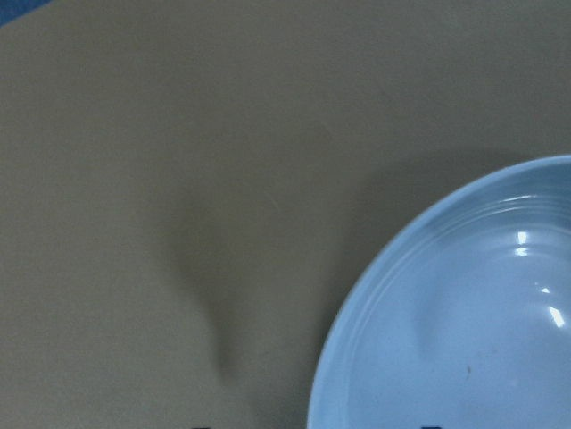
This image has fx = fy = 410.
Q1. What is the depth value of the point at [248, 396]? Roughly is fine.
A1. 18 cm.

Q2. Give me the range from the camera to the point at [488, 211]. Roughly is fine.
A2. 17 cm.

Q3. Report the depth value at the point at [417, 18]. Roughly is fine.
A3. 17 cm.

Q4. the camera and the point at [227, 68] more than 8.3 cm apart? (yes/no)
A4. Yes.

